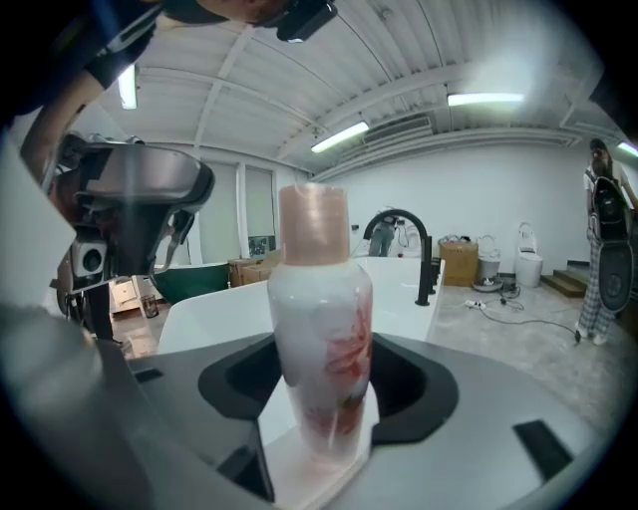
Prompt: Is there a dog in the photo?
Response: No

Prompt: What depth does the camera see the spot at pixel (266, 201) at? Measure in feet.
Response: about 10.8 ft

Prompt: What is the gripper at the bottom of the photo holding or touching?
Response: A bottle with a pinkish cap

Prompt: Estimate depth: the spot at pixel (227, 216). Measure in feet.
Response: about 8.8 ft

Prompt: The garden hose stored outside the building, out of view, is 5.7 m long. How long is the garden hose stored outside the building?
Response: The garden hose is 5.7 m long.

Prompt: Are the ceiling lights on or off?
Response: On

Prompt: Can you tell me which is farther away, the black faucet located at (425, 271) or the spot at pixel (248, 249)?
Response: the spot at pixel (248, 249)

